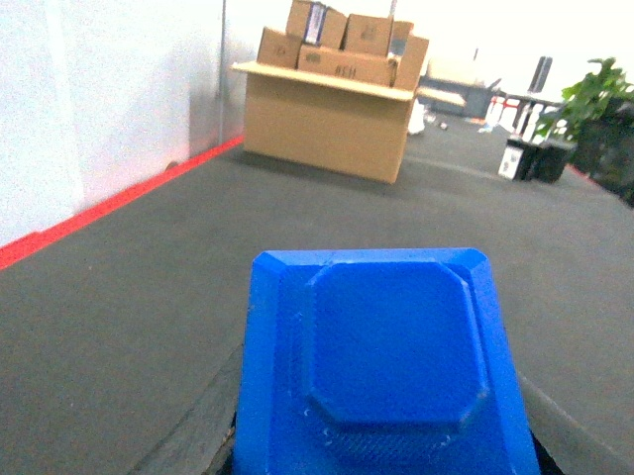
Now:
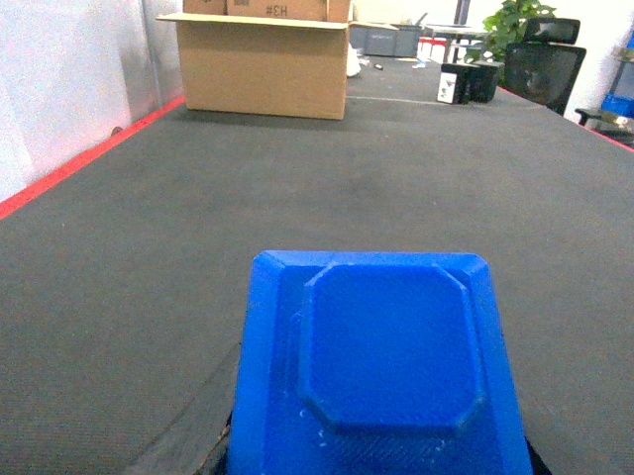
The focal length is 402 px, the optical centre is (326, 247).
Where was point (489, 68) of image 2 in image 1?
[559, 150]
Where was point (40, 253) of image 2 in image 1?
[60, 295]
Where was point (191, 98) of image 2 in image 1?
[249, 143]
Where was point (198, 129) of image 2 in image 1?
[249, 174]
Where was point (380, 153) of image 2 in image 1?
[426, 229]
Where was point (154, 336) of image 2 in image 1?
[137, 422]
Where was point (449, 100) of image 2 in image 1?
[510, 175]
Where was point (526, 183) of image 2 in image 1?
[581, 291]
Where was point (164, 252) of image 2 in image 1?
[178, 316]
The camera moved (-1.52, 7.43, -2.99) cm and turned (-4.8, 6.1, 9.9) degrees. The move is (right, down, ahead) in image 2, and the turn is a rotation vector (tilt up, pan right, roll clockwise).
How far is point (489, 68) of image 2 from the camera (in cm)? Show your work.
Match in image 1: (559, 150)
Lens distortion: small
Corrected for the turn = (559, 150) rotated by (4.8, -6.1, -9.9) degrees = (489, 85)
Shift in y = 85 - 68 = 17 px
Pixels from centre = 85 - 247 = -162 px
Depth = (focal length × move down - pixels from centre × move ahead) / shift = (402 × 7.43 - (-162) × (-2.99)) / 17 = (2986.86 - 484.38) / 17 = 2502.48 / 17 = 147.2 cm
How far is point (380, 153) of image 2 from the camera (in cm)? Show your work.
Match in image 1: (426, 229)
Lens distortion: small
Corrected for the turn = (426, 229) rotated by (4.8, -6.1, -9.9) degrees = (375, 183)
Shift in y = 183 - 153 = 30 px
Pixels from centre = 183 - 247 = -64 px
Depth = (focal length × move down - pixels from centre × move ahead) / shift = (402 × 7.43 - (-64) × (-2.99)) / 30 = (2986.86 - 191.36) / 30 = 2795.5 / 30 = 93.2 cm
